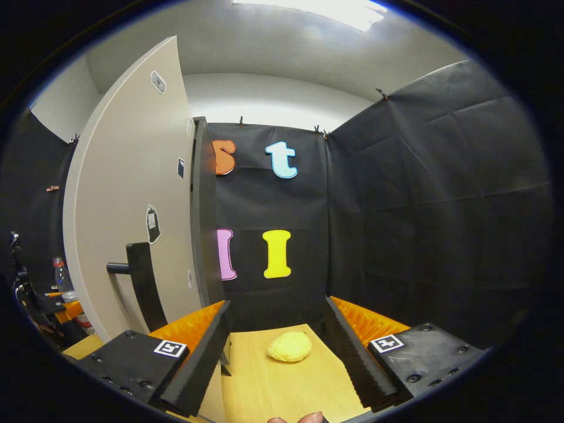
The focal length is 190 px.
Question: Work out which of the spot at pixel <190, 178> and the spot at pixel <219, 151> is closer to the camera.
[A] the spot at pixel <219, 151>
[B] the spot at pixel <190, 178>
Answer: [B]

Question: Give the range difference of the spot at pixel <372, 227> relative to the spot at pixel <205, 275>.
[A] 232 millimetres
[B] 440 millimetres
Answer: [B]

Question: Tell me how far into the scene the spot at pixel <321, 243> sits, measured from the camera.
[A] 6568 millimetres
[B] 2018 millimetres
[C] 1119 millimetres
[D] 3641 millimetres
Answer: [C]

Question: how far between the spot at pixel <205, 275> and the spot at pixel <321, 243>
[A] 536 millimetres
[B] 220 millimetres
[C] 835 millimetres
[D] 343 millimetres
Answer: [C]

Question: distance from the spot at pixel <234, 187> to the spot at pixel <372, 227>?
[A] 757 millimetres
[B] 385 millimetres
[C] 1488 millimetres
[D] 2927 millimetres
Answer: [A]

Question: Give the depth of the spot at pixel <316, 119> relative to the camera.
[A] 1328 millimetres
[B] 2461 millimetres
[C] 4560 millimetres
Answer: [A]

